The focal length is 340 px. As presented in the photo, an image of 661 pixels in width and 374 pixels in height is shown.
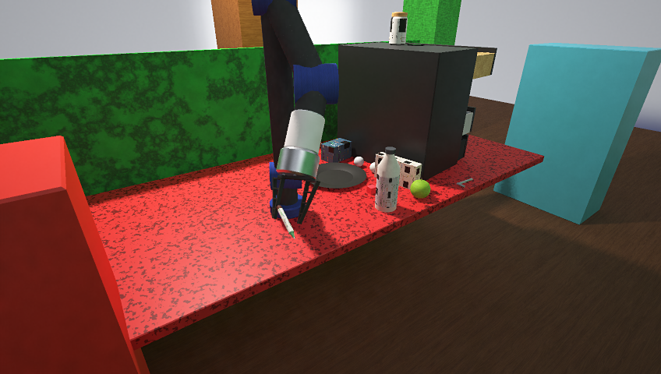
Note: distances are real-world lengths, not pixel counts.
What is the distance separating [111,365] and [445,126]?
112.9cm

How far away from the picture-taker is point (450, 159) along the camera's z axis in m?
1.325

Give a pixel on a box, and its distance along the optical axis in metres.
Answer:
(336, 150), 1.359 metres

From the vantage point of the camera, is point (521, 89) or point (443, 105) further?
point (521, 89)

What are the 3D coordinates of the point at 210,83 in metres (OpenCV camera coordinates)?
(-0.453, -0.391, 1.277)

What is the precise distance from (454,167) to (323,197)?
0.574 meters

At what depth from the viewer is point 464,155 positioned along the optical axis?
4.662 feet

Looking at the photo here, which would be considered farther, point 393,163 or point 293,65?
point 393,163

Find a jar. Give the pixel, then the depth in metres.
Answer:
(398,28), 1.269 metres

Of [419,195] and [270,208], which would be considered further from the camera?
[419,195]

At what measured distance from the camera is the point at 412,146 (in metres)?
1.204

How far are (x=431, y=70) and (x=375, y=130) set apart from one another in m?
0.320

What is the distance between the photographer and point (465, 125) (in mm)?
1342

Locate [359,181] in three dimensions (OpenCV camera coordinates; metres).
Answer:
(0.104, -0.018, 1.195)

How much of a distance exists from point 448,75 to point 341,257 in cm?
112.6

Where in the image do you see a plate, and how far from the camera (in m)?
[339,175], 1.263 m

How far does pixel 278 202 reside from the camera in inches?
28.15

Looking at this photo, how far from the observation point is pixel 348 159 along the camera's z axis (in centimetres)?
142.1

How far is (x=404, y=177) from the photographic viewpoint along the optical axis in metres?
1.166

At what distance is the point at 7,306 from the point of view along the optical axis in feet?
1.400

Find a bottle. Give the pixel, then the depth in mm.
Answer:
[387, 181], 988 mm
